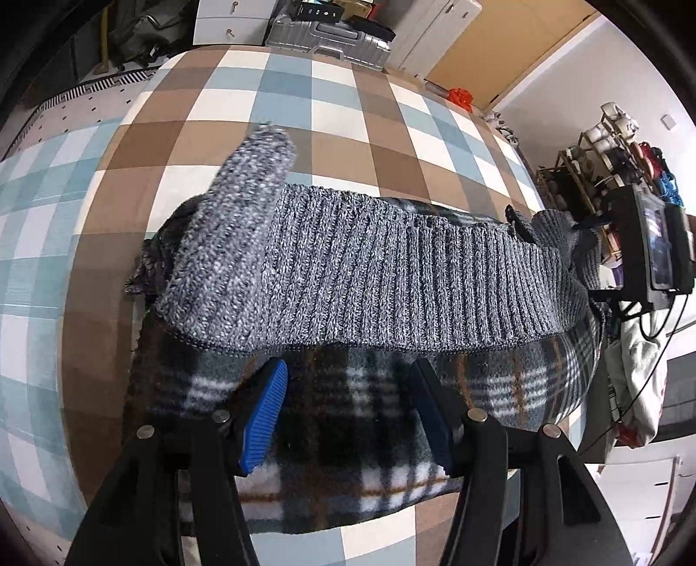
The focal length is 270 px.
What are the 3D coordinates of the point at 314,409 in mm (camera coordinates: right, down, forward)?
(-13, 44, 97)

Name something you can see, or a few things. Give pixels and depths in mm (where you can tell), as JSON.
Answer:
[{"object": "grey ribbed knit sweater", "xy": [391, 270], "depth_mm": 123}, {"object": "silver suitcase", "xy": [330, 34]}, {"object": "checked bedcover", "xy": [304, 109], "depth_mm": 216}, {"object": "cluttered shelf", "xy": [609, 152]}, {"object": "dark plaid fleece garment", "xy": [348, 435], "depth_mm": 96}, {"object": "small screen", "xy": [653, 248]}]

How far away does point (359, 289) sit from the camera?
0.116m

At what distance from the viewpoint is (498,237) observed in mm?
144

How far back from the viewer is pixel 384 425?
0.332 feet

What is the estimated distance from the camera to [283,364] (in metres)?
0.100

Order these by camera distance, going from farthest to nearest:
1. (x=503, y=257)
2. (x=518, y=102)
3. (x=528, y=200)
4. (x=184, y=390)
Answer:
1. (x=518, y=102)
2. (x=528, y=200)
3. (x=503, y=257)
4. (x=184, y=390)

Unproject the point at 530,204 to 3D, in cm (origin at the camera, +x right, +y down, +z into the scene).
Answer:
(28.0, -14.0, 32.3)

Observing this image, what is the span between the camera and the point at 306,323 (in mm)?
107

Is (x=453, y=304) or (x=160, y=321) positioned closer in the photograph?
(x=160, y=321)

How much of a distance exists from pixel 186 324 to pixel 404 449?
0.326ft

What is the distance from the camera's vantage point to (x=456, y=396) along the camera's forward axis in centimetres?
8.4

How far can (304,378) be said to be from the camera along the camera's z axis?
0.102 meters

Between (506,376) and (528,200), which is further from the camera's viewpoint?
(528,200)

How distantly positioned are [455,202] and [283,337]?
227 millimetres

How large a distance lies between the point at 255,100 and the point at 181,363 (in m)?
0.249

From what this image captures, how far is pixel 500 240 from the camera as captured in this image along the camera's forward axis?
14.4 cm

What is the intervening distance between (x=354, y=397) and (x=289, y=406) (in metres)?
0.026
